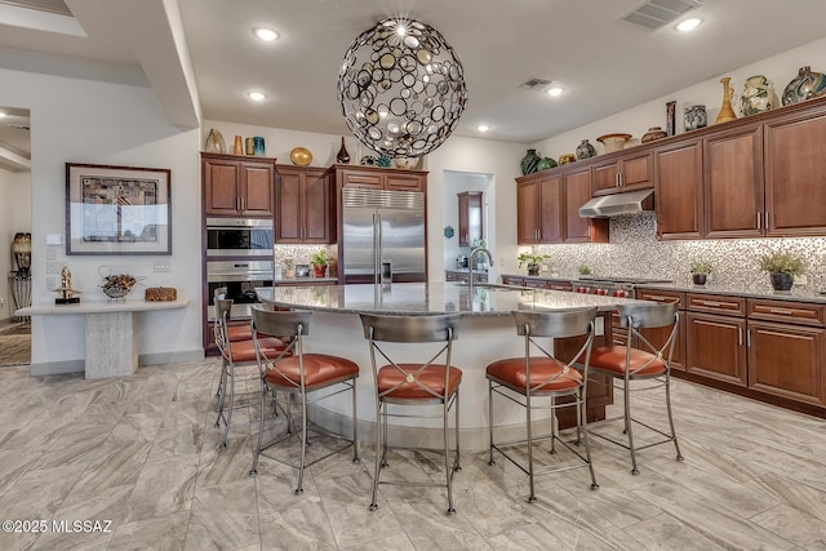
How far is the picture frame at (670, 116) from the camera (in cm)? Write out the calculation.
Endpoints: (671, 101), (670, 136)
Actual size ≈ 39.4 cm
Apparent size = sqrt((671 - 670)^2 + (136 - 101)^2) = 35 px
Focal length ≈ 430 px
Depth = focal length * actual size / apparent size = 430 * 39.4 / 35 = 484.1 cm
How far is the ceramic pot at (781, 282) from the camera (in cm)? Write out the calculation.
Endpoints: (770, 282), (793, 282)
Actual size ≈ 19.6 cm
Apparent size = 793 - 770 = 23 px
Depth = focal length * actual size / apparent size = 430 * 19.6 / 23 = 366.4 cm
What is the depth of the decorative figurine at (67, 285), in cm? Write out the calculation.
Endpoints: (66, 266), (67, 304)
Actual size ≈ 39.9 cm
Apparent size = sqrt((67 - 66)^2 + (304 - 266)^2) = 38 px
Depth = focal length * actual size / apparent size = 430 * 39.9 / 38 = 451.5 cm
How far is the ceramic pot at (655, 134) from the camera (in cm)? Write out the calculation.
Endpoints: (640, 140), (667, 132)
Actual size ≈ 31.4 cm
Apparent size = sqrt((667 - 640)^2 + (140 - 132)^2) = 28 px
Depth = focal length * actual size / apparent size = 430 * 31.4 / 28 = 482.2 cm
